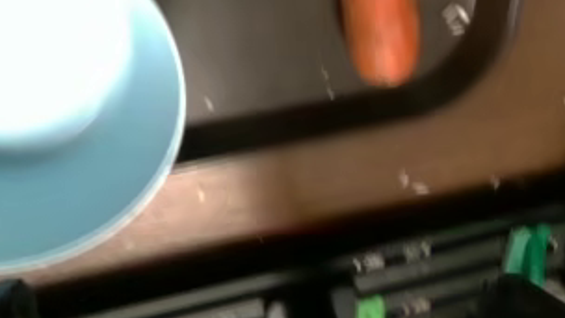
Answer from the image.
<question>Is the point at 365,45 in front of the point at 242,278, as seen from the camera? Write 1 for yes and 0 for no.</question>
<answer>1</answer>
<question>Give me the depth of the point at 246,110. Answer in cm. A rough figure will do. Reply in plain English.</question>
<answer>The point at 246,110 is at a depth of 25 cm.</answer>
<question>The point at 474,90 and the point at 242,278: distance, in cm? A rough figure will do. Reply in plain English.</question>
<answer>The distance from the point at 474,90 to the point at 242,278 is 14 cm.</answer>
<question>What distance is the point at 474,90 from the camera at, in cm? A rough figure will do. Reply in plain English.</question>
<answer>The camera is separated from the point at 474,90 by 28 cm.</answer>
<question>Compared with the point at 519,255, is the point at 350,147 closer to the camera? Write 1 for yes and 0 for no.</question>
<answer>1</answer>
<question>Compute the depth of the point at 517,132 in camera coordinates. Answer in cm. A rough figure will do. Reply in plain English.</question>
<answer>From where the picture was taken, the point at 517,132 is about 31 cm away.</answer>
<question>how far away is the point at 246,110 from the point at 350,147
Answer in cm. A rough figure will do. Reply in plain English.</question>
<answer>The distance of the point at 350,147 from the point at 246,110 is about 6 cm.</answer>
